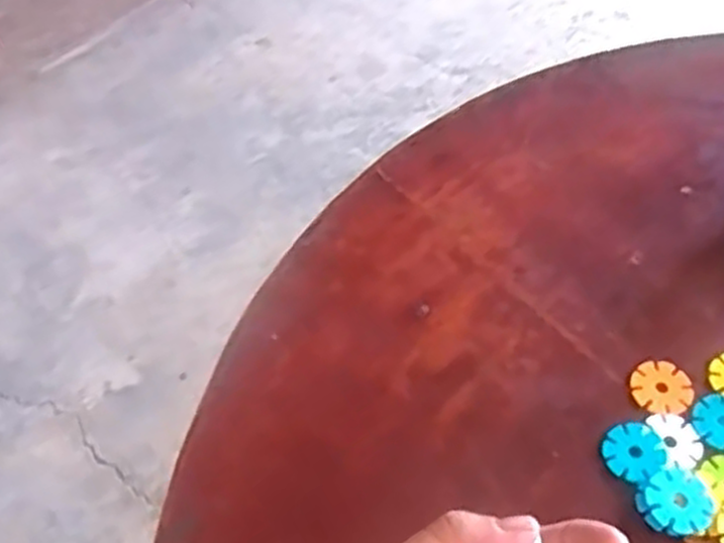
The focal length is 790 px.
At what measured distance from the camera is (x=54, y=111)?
129.9cm

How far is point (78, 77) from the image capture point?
1335 mm

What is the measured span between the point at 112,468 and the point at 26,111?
66.1 centimetres

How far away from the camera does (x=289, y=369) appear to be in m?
0.437

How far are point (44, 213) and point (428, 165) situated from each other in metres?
0.855

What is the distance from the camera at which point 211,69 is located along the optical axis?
1346mm

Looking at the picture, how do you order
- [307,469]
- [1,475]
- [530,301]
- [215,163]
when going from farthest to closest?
[215,163] → [1,475] → [530,301] → [307,469]

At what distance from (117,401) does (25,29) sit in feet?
2.551

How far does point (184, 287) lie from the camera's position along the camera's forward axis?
1.111 m

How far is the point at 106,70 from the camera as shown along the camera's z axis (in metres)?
1.349

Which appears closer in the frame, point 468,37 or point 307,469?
point 307,469

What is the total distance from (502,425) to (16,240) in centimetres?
97.1

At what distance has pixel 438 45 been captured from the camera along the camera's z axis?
4.370 ft

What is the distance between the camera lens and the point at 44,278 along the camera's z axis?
1.145 metres

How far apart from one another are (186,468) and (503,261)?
0.716ft

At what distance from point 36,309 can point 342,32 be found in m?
0.686

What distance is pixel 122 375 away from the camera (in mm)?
1037

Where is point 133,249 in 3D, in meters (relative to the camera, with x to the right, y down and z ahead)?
(-0.333, -0.032, 1.157)

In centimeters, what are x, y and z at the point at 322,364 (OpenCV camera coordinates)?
(-2.2, 5.2, 44.0)

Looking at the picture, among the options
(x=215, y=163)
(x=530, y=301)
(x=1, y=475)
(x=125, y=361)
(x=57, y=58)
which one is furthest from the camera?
(x=57, y=58)

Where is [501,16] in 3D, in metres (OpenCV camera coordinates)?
(0.244, -0.446, 1.383)

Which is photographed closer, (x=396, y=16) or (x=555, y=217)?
(x=555, y=217)

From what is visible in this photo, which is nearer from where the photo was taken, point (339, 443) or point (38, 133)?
point (339, 443)
